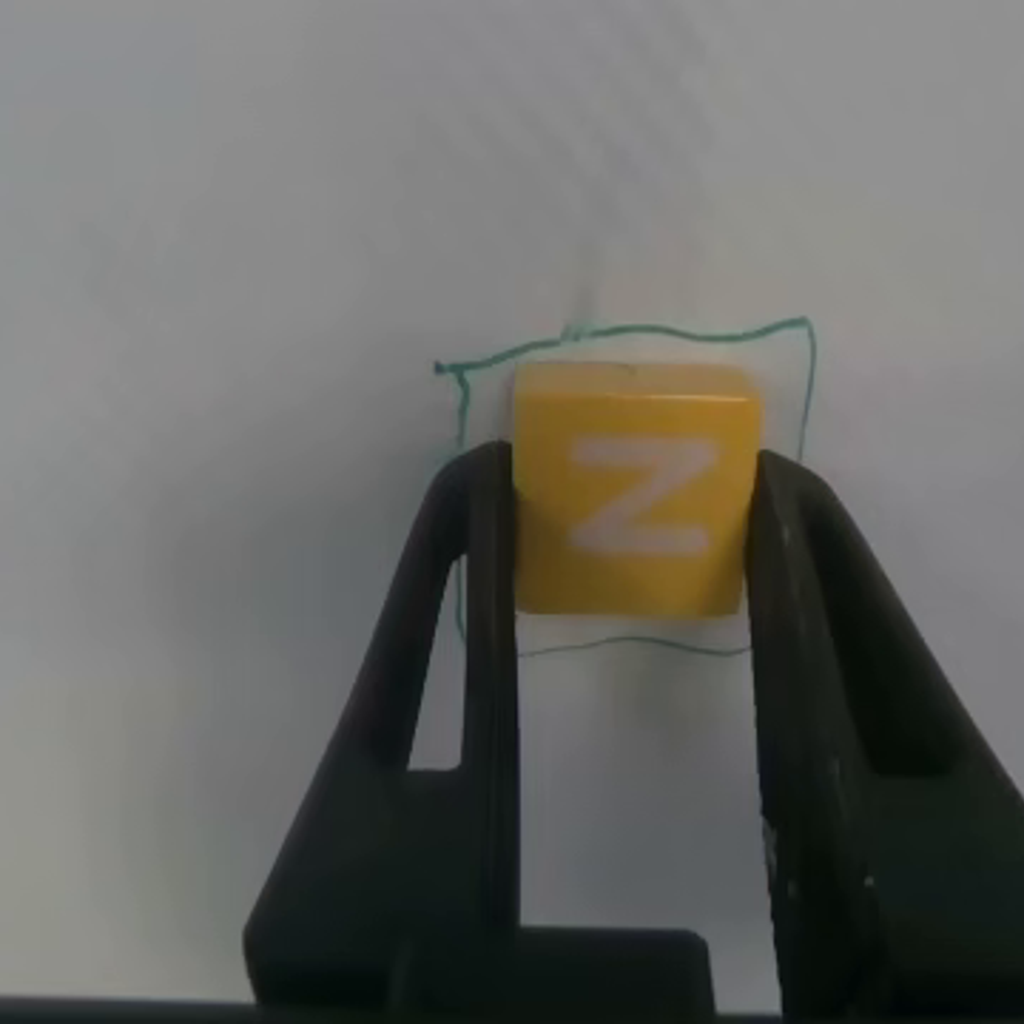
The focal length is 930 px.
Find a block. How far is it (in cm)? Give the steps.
Location: (632, 430)
Opposite edges: (633, 612), (638, 365)
Apparent size = √((638 − 633)² + (612 − 365)²) = 247 px
Real size ≈ 3.1 cm
Distance = focal length × real size ÷ apparent size = 930 × 3.1 ÷ 247 = 11.7 cm
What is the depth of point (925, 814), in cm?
7.5
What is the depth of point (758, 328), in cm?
12.4
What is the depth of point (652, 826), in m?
0.157
